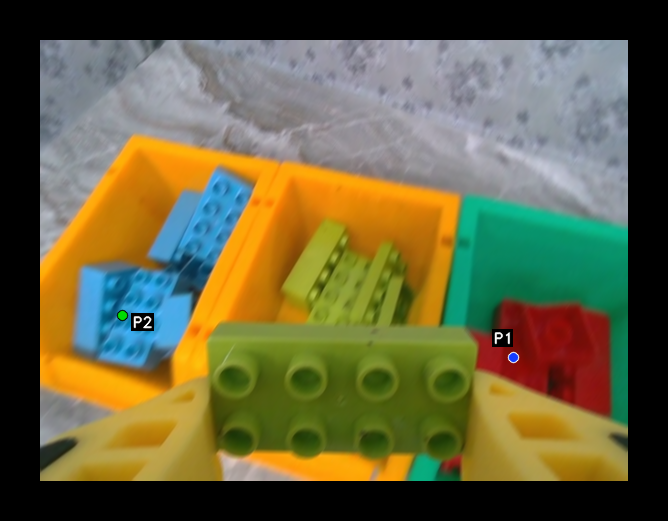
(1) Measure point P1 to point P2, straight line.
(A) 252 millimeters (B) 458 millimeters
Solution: A
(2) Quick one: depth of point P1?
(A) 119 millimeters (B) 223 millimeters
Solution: B
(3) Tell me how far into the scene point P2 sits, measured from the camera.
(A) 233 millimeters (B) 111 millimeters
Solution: A
